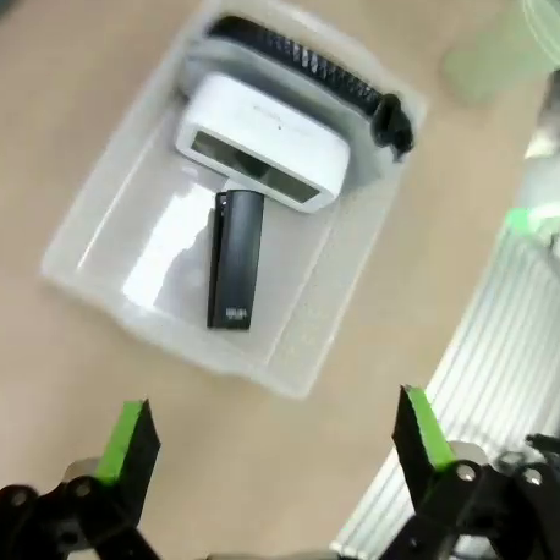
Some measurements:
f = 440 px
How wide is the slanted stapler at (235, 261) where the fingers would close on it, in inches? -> 1.5 inches
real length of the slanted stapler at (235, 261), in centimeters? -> 11.3 centimeters
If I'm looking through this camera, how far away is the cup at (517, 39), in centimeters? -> 32.0 centimeters
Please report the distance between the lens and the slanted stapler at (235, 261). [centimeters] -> 35.3 centimeters
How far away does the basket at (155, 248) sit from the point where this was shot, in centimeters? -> 37.1 centimeters
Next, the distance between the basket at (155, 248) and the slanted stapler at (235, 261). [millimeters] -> 71 millimeters
